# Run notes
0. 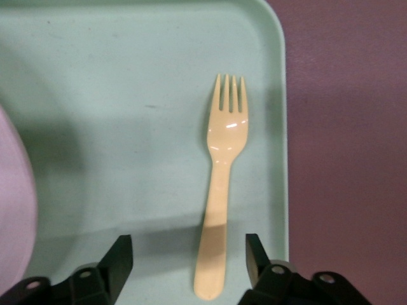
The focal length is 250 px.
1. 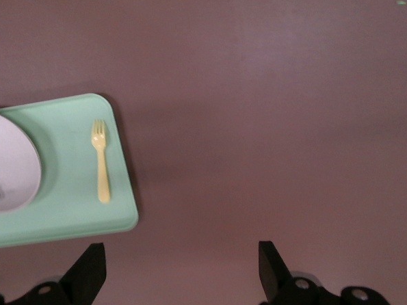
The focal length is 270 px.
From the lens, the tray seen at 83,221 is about 52 cm away.
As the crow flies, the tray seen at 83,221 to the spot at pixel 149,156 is 20 cm.
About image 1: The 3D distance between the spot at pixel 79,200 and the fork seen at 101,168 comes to 8 cm.
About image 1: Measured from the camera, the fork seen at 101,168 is 48 cm away.
